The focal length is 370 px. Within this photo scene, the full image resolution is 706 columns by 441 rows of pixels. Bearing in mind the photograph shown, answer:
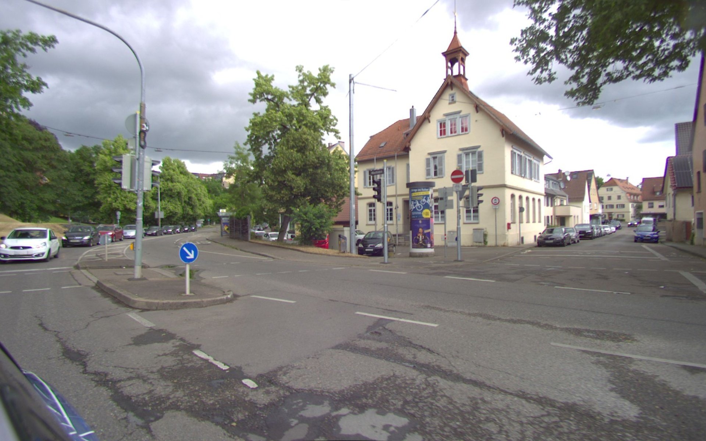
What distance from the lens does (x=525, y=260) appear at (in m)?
16.9

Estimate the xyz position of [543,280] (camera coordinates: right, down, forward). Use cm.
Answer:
(552, 169, 1035)

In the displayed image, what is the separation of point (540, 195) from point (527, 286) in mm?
29471

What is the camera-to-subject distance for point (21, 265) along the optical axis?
14.7 meters

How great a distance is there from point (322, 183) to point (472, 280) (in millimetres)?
13172

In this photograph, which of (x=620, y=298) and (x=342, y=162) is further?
(x=342, y=162)

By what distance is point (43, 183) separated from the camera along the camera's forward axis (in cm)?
7084

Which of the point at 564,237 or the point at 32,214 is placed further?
the point at 32,214

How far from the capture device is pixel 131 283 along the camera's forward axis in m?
8.96

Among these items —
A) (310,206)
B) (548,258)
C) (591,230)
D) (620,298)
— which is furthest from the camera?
(591,230)

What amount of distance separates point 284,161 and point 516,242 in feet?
61.5

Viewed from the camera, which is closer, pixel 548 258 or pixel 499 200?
pixel 548 258

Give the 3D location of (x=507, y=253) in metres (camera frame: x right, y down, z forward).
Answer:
(9.22, 1.91, 21.18)

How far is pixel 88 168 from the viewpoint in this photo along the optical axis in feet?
230

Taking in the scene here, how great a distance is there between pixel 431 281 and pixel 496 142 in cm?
2029

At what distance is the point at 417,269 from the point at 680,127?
43.3m

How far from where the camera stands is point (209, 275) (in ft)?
38.4

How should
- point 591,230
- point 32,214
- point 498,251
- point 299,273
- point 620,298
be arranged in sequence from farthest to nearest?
point 32,214
point 591,230
point 498,251
point 299,273
point 620,298

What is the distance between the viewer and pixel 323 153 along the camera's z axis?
20.8 m

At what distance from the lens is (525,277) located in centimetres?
1105

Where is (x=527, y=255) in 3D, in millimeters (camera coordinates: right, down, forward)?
(9449, 1886, 19323)

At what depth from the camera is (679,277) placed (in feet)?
35.0

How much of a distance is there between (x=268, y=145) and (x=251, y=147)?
277 cm
